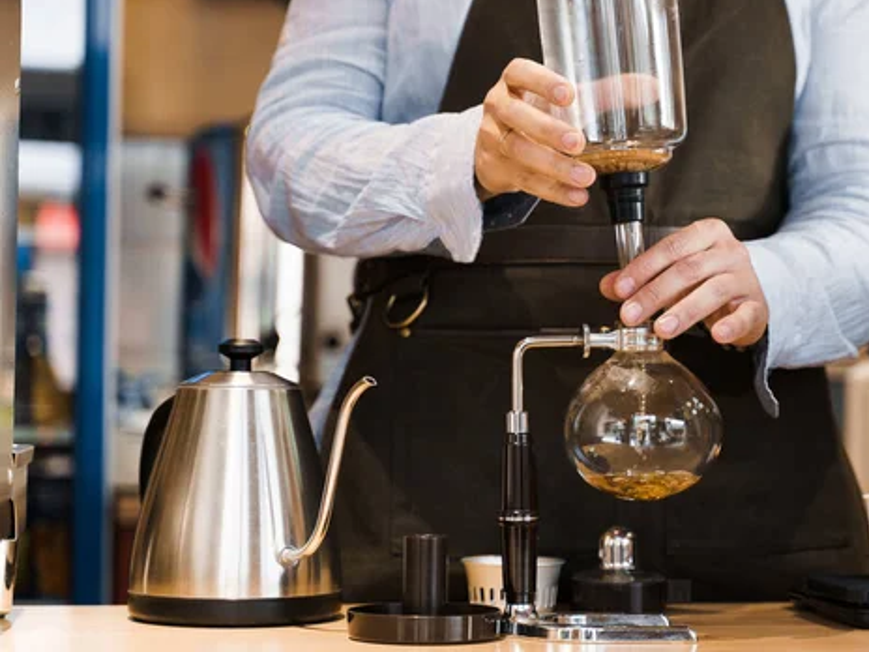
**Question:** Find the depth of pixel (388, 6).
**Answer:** 194.1 cm or so.

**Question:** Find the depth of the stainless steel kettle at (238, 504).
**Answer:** 165.5 cm or so.

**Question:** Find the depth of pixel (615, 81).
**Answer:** 154.3 cm or so.

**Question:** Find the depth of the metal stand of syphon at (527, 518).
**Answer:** 162.2 cm or so.

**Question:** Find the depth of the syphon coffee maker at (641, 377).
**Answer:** 159.4 cm or so.

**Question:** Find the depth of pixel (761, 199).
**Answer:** 193.2 cm or so.

